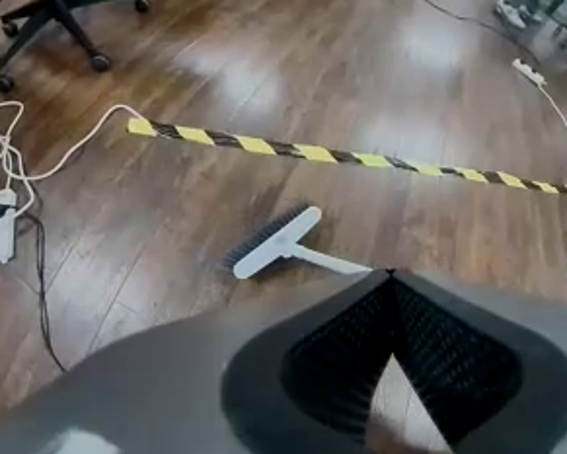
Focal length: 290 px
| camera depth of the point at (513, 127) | 92.4 centimeters |
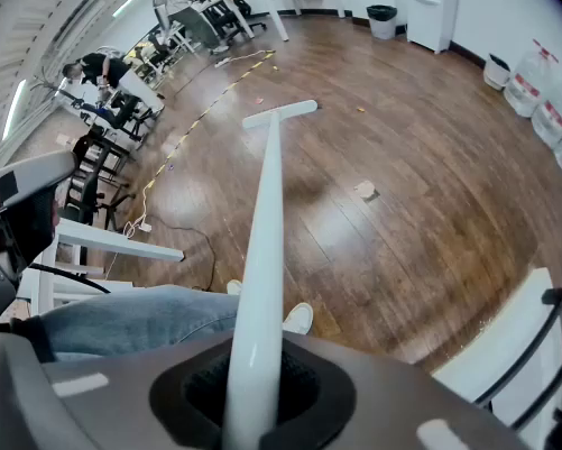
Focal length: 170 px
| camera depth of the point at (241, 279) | 79.1 centimeters |
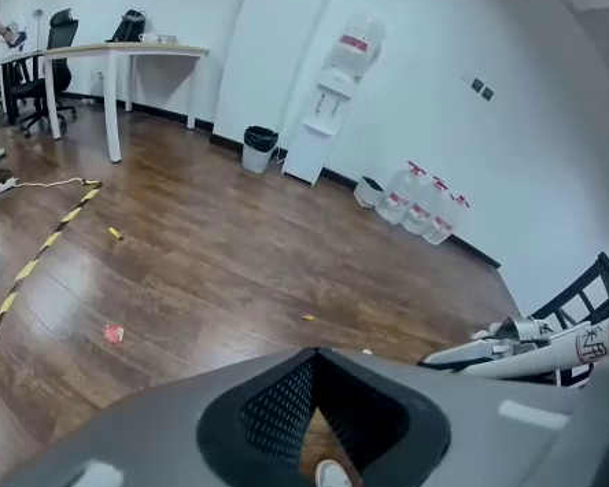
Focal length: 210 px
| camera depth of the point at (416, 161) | 164.7 centimeters |
